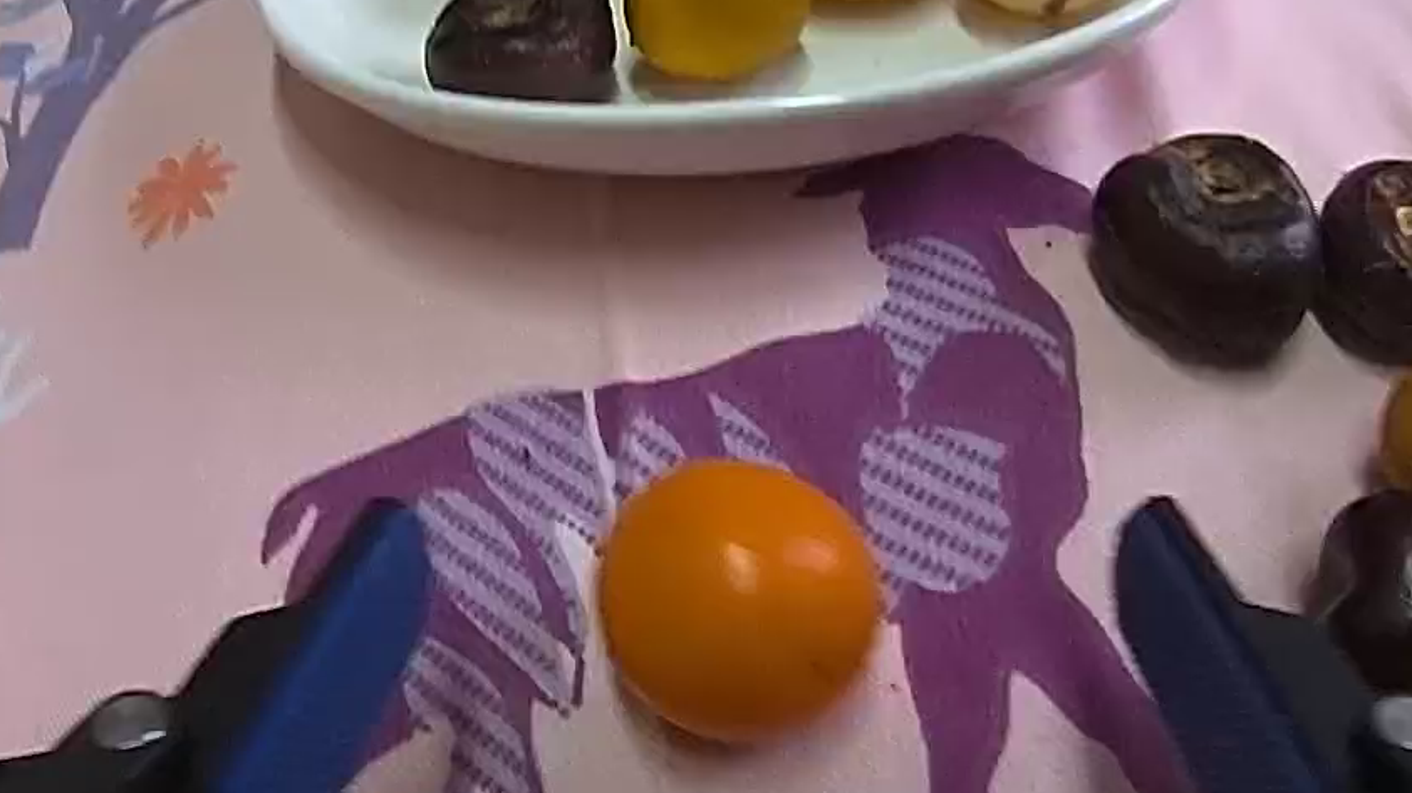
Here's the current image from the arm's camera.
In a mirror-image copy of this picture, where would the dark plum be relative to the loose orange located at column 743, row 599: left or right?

left

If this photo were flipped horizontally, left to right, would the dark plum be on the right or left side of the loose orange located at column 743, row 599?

left

